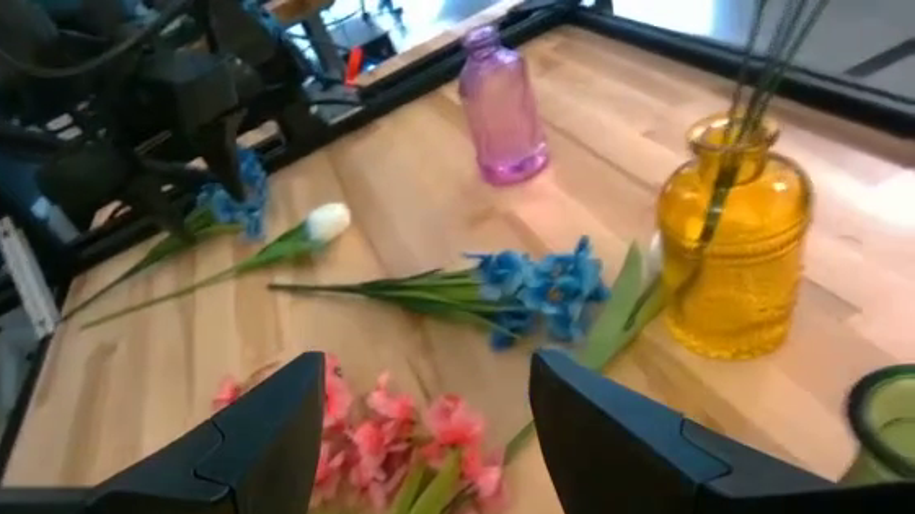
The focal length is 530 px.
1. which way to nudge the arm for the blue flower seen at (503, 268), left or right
right
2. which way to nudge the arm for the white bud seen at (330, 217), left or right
left
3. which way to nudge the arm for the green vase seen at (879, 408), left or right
right
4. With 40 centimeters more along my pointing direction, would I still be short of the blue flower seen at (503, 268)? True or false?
False.
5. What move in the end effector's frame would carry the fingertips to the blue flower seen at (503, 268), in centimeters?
6.1 right, 5.2 down and 22.8 forward
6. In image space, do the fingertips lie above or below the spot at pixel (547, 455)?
Above.
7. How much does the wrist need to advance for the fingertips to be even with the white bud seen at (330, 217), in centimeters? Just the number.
40.0
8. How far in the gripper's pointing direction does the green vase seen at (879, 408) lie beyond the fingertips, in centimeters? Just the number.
1.8
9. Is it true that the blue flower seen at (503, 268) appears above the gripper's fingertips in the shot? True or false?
True.
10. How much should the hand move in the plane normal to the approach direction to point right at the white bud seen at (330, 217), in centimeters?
6.8 left and 5.9 down
